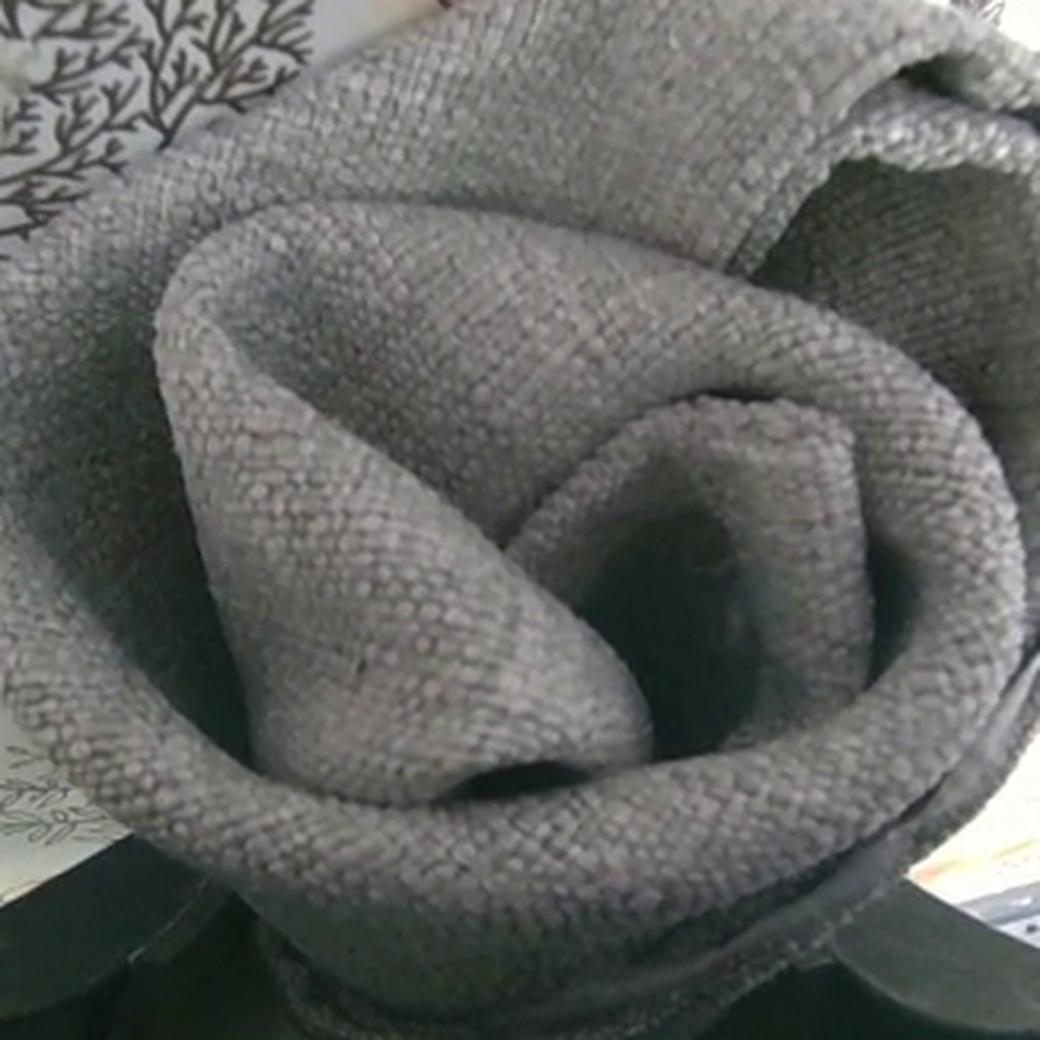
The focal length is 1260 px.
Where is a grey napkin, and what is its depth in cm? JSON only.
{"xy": [540, 496], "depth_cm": 7.4}
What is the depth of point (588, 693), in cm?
6.6
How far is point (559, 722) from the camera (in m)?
0.064
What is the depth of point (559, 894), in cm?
6.3
